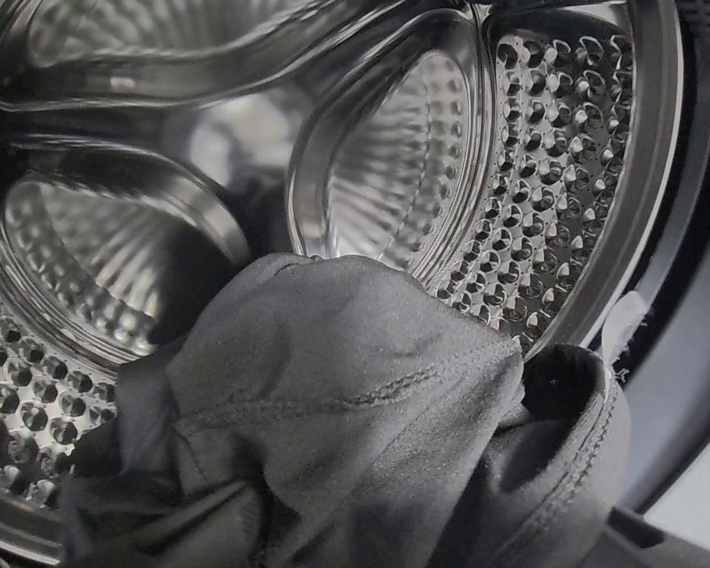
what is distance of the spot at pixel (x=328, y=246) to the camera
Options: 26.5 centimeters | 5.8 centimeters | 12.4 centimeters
26.5 centimeters
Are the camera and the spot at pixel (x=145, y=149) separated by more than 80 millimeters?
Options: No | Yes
Yes
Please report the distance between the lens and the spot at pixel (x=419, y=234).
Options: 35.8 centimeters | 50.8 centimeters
35.8 centimeters
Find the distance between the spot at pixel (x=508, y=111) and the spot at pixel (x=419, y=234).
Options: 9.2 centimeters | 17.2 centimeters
17.2 centimeters
